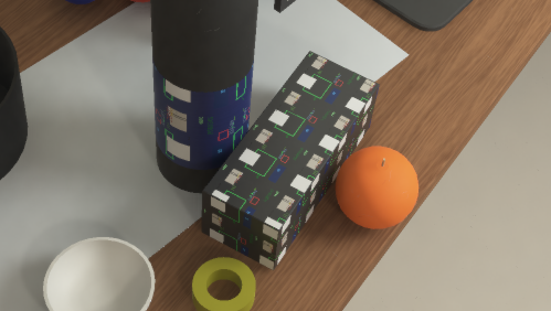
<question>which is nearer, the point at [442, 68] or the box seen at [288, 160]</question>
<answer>Of the point at [442, 68] and the box seen at [288, 160], the camera is closer to the box seen at [288, 160].</answer>
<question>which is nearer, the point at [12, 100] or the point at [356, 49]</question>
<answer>Of the point at [12, 100] and the point at [356, 49], the camera is closer to the point at [12, 100].</answer>
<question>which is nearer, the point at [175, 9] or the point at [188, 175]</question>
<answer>Of the point at [175, 9] and the point at [188, 175], the camera is closer to the point at [175, 9].</answer>
